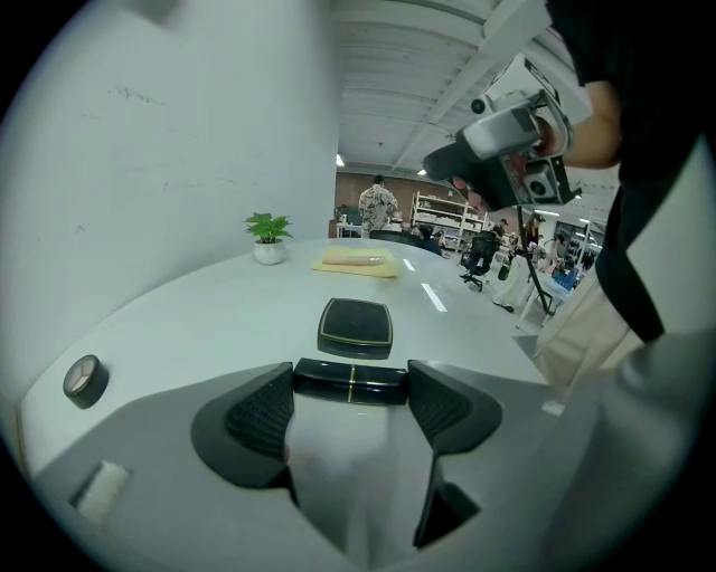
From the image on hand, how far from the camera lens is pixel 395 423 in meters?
0.088

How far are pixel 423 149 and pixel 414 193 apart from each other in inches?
55.27

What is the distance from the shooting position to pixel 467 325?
18.8 centimetres

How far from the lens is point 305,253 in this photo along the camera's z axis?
1.333 feet

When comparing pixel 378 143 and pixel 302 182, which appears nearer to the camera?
pixel 302 182

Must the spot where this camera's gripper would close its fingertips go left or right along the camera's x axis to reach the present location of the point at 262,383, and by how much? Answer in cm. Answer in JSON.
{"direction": "left", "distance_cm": 4.7}

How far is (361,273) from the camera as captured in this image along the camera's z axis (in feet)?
1.010

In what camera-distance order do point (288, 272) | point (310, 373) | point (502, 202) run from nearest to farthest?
point (310, 373) → point (502, 202) → point (288, 272)

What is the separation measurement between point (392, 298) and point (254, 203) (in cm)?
50.3

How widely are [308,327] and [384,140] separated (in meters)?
4.461

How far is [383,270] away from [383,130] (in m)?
3.923

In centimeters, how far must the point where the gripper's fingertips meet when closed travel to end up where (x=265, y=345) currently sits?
9.2

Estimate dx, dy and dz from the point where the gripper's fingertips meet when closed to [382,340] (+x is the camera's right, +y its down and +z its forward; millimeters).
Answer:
(15, -6, 25)

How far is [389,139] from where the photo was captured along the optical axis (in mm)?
3023

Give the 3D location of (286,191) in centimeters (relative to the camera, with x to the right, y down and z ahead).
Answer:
(-29.4, -40.7, 66.2)

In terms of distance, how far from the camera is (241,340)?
137 millimetres

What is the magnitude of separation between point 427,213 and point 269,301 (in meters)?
5.086

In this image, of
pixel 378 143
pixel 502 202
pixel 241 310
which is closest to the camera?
pixel 502 202

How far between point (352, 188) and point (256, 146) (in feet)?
16.800

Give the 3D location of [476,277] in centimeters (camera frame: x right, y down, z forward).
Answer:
(222.1, -10.9, 268.0)

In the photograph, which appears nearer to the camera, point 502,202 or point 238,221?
point 502,202

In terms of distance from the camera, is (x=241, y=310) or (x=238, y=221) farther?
(x=238, y=221)

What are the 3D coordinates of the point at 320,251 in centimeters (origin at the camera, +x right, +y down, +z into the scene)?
(-8.6, -8.2, 42.5)

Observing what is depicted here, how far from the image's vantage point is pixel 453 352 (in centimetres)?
14.7

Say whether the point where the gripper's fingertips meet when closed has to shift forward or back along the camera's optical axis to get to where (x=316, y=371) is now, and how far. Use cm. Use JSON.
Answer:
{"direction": "back", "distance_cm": 1.8}

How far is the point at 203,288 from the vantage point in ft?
0.668

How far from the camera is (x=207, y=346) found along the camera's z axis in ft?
0.396
